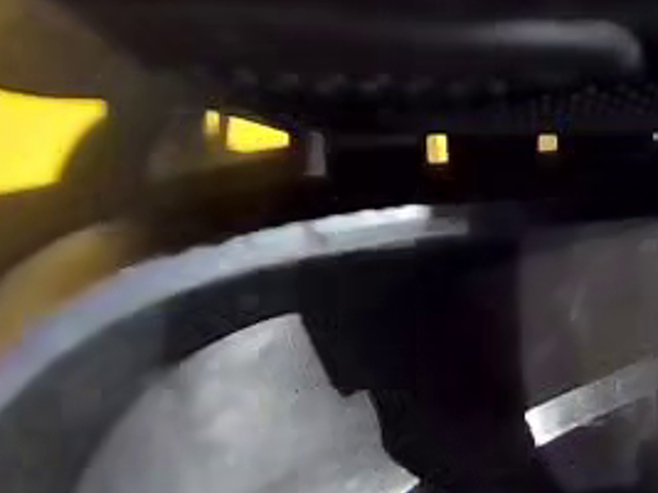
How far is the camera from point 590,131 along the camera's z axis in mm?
75

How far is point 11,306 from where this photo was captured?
0.076 meters

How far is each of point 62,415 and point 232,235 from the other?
0.029 metres

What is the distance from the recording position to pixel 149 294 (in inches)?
2.87

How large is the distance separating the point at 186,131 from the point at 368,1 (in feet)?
0.181

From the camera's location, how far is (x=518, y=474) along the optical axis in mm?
101

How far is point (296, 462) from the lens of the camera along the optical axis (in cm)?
10.7

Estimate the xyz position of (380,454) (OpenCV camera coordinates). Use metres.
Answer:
(0.008, 0.032, 0.112)

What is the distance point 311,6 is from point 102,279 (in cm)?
3.1

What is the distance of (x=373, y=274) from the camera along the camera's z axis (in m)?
0.097

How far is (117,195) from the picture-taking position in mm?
106

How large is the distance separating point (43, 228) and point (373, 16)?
0.209 ft

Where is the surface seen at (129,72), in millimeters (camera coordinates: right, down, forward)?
(-24, -21, 106)

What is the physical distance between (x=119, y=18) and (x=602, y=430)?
0.077m

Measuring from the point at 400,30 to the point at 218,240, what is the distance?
2.7cm

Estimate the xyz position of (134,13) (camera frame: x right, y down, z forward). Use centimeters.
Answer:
(-1.4, -1.7, 6.4)

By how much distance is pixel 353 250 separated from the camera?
8.2 cm

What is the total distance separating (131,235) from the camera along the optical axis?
76 mm
